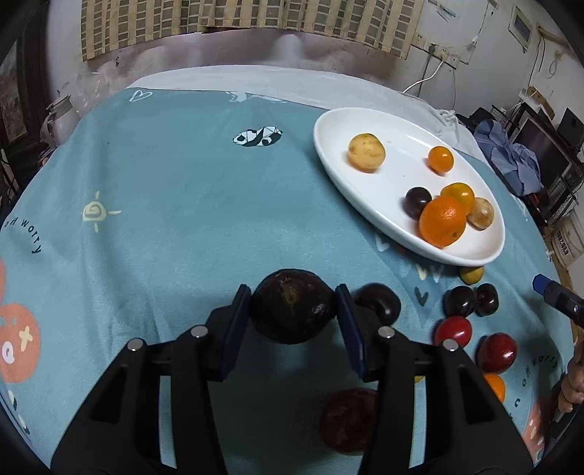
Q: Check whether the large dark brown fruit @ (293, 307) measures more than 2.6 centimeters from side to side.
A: yes
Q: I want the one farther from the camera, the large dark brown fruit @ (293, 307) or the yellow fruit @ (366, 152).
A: yellow fruit
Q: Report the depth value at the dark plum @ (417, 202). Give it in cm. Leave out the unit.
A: 17.8
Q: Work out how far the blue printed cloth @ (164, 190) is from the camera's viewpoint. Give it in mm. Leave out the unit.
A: 173
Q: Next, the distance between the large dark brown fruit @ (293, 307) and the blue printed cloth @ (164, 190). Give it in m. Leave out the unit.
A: 0.151
